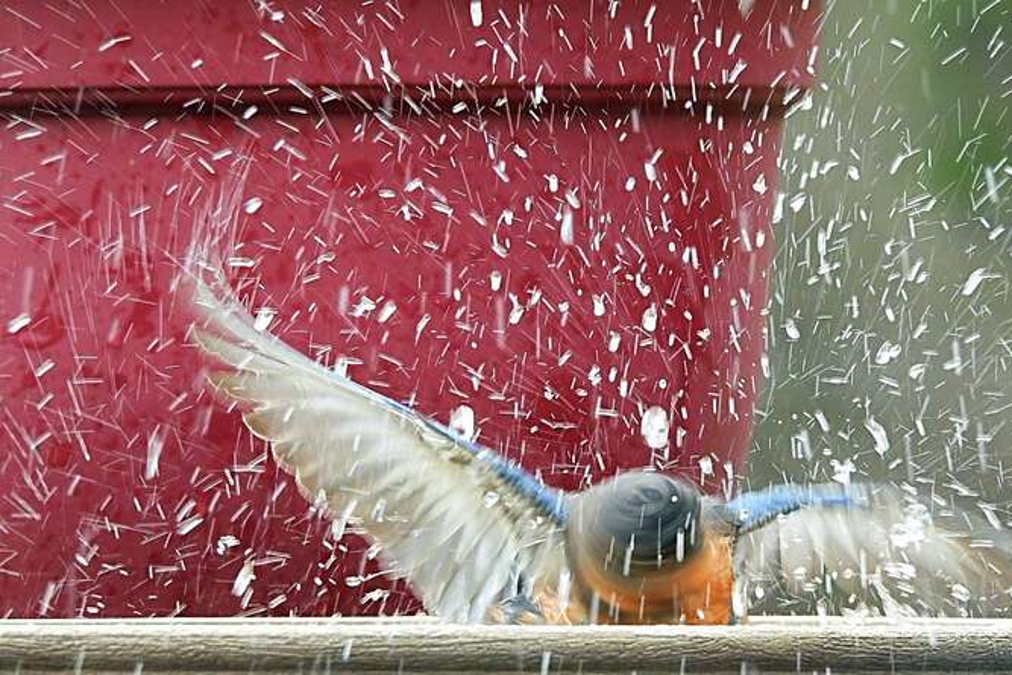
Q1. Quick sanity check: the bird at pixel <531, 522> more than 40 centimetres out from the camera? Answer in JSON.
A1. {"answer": true}

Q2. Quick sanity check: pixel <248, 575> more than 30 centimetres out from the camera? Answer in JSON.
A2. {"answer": true}

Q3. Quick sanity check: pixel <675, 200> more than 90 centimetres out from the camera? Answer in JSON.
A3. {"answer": false}

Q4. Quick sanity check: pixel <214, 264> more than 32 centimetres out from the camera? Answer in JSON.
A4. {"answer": true}

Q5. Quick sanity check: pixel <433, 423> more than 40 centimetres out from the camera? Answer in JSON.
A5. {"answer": true}

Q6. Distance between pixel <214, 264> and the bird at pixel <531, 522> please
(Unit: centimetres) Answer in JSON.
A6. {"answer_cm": 11.7}

